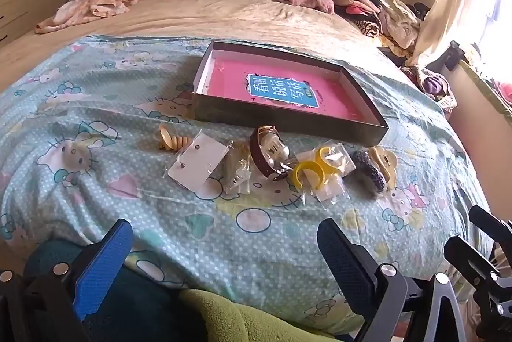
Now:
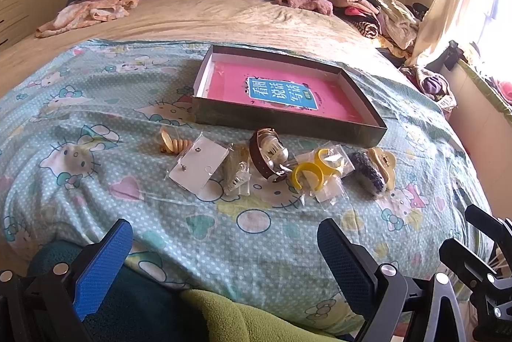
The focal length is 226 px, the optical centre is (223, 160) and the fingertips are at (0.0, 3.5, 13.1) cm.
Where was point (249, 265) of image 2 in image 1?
[249, 265]
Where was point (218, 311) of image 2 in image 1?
[218, 311]
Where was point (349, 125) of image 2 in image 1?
[350, 123]
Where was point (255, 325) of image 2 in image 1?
[255, 326]
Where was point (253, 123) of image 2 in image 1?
[253, 121]
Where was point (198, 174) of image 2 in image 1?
[198, 172]
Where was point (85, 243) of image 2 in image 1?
[83, 242]
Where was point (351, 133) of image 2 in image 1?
[352, 132]
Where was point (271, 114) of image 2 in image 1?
[271, 111]
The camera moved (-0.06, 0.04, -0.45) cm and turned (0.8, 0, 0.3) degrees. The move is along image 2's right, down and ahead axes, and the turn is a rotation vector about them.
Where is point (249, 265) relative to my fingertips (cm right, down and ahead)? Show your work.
Same point in image 1: (249, 265)
Lens distortion: small
Without the rotation = (249, 265) rotated by (-0.8, 0, -0.3) degrees = (250, 269)
Shift in y = 269 − 265 = 4 px, too small to triangulate
Depth by eye ≈ 20.1 cm
Right of the camera ≈ 2.6 cm
Down from the camera ≈ 10.2 cm
From the fingertips = (right, down, depth) − fingertips = (2.6, 10.2, 20.1) − (0.0, 3.5, 13.1) = (2.6, 6.7, 7.0) cm
Would closing now pinch that exact spot? no
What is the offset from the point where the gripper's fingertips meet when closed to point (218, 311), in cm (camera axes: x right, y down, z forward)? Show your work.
Same point in image 1: (218, 311)
Lens distortion: too large to triangulate
Depth by eye ≈ 14.4 cm
Right of the camera ≈ -0.3 cm
Down from the camera ≈ 11.5 cm
From the fingertips = (right, down, depth) − fingertips = (-0.3, 11.5, 14.4) − (0.0, 3.5, 13.1) = (-0.3, 8.0, 1.3) cm
Would closing now pinch that exact spot? no
